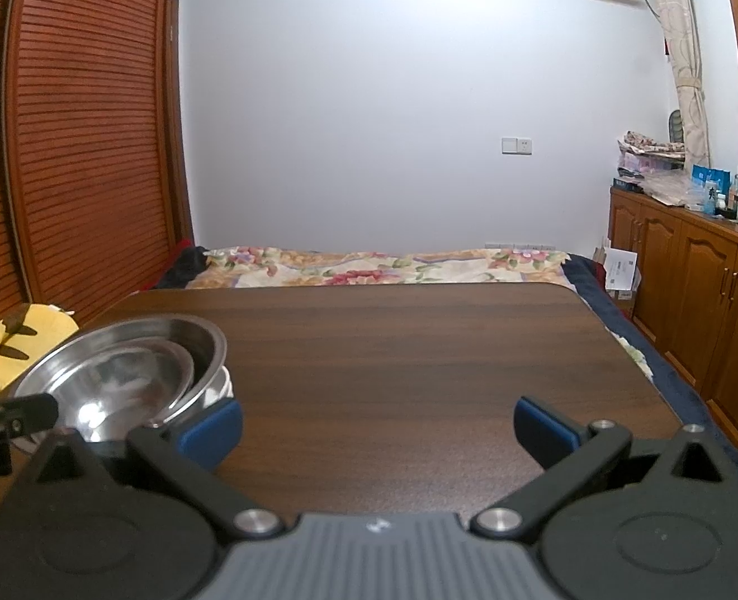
From the viewpoint of this shot, is the surface at (x=505, y=168) under 3 ft away? Answer in JSON.
Answer: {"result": false}
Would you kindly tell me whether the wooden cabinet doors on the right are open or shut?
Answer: The wooden cabinet doors on the right are shut.
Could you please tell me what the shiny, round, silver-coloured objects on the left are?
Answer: Metal bowls or basins
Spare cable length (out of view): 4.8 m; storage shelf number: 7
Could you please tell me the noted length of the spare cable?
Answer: The spare cable's noted length is 4.8 m.
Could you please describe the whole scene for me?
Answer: The photo shows an indoor room with a dark brown tabletop in front of a pale wall, with shiny metal bowls on the left and a gripper's jaws in the foreground. Behind the table is a flower-patterned fabric, with reddish-brown slatted doors to the left. Wooden cabinets with assorted items on top stand along the right side.
depth of the surface at (x=397, y=170)
Use feet. Answer in JSON.
Answer: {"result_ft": 7.0}
Estimate the depth separation of the surface at (x=512, y=134) relative to the floral cover at (x=378, y=266). Use feet. Answer in JSON.
Answer: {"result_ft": 1.7}
Let me know the depth of the surface at (x=133, y=211). Use feet. Answer in JSON.
Answer: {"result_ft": 3.9}
